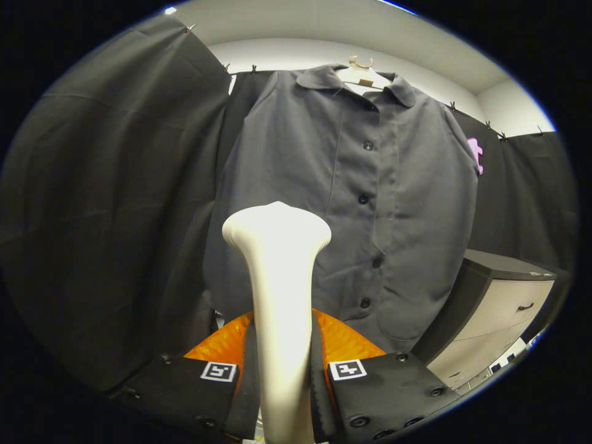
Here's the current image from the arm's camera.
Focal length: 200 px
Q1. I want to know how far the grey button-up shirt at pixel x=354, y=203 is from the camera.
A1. around 298mm

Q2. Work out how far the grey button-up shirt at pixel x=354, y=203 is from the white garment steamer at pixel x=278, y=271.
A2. around 214mm

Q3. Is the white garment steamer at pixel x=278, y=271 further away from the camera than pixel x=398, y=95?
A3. no

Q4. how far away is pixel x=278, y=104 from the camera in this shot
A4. around 316mm

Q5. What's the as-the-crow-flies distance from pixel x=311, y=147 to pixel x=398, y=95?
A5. around 237mm

